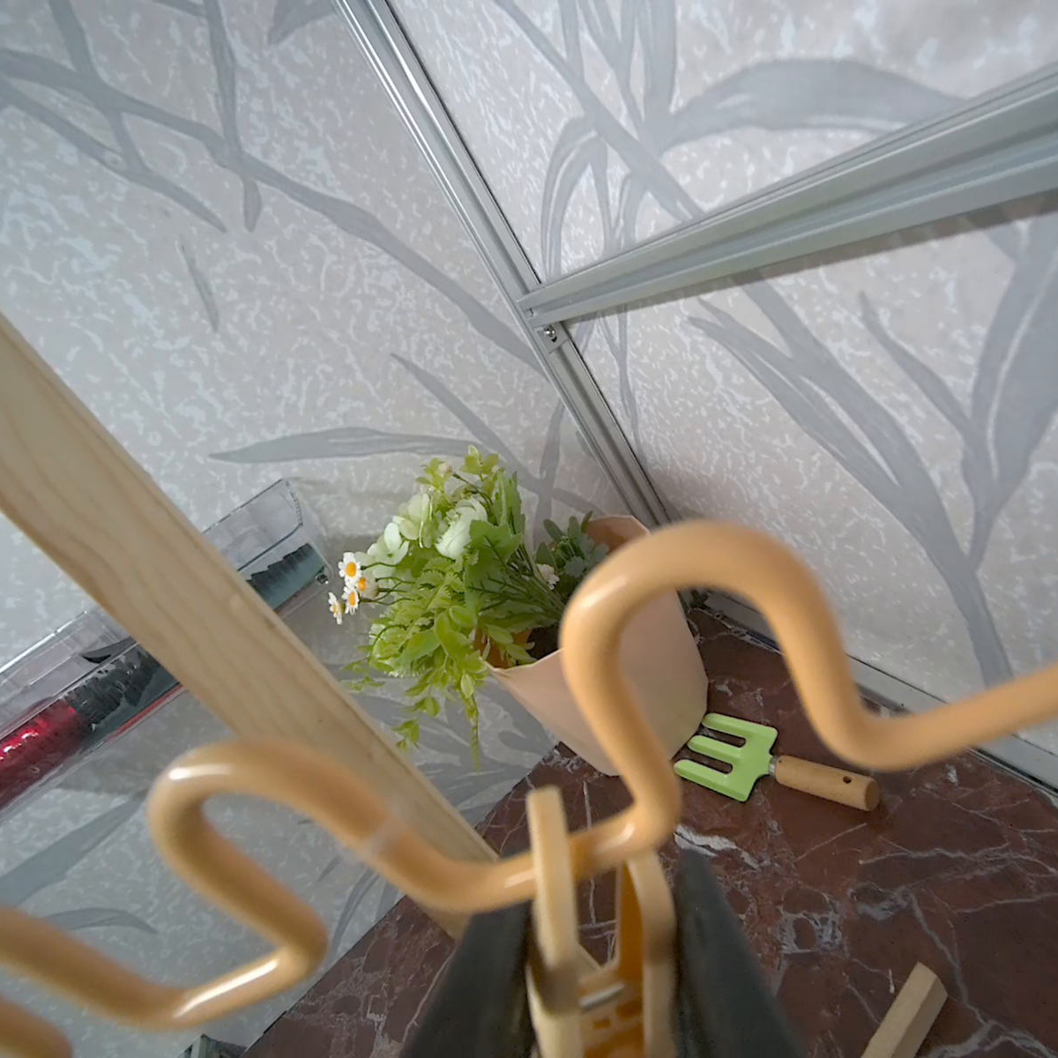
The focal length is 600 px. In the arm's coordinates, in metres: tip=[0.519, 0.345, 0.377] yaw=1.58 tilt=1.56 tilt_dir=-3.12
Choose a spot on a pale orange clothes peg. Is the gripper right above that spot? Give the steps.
Pale orange clothes peg: at (554, 879)
Going straight down, the gripper lands at: (601, 872)
Gap right in the picture ≈ 0.002 m
Gap up in the picture ≈ -0.013 m
Picture right, in the arm's axes = (cos(yaw), sin(yaw)) = (cos(1.58), sin(1.58)) = (-0.009, 1.000)
Picture up, in the arm's axes = (-sin(yaw), cos(yaw)) = (-1.000, -0.009)
Move = gap right * picture right + gap up * picture up = 0.002 * (-0.009, 1.000) + (-0.013) * (-1.000, -0.009) = (0.013, 0.002) m
Target = tip + move = (0.519, 0.345) + (0.013, 0.002) = (0.532, 0.347) m
Length of the move = sqrt(0.013^2 + 0.002^2) = 0.013 m
Lined up (within 0.02 m)? 0.013 < 0.02, so yes
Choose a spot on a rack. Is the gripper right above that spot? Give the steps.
Rack: at (0, 404)
Going straight down, the gripper lands at: (601, 872)
Gap right in the picture ≈ -0.080 m
Gap up in the picture ≈ 0.054 m
Picture right, in the arm's axes = (cos(yaw), sin(yaw)) = (cos(1.58), sin(1.58)) = (-0.009, 1.000)
Picture up, in the arm's axes = (-sin(yaw), cos(yaw)) = (-1.000, -0.009)
Move = gap right * picture right + gap up * picture up = -0.080 * (-0.009, 1.000) + 0.054 * (-1.000, -0.009) = (-0.053, -0.080) m
Target = tip + move = (0.519, 0.345) + (-0.053, -0.080) = (0.466, 0.265) m
Length of the move = sqrt((-0.053)^2 + (-0.080)^2) = 0.096 m
Lined up (within 0.02 m)? 0.096 >= 0.02, so no
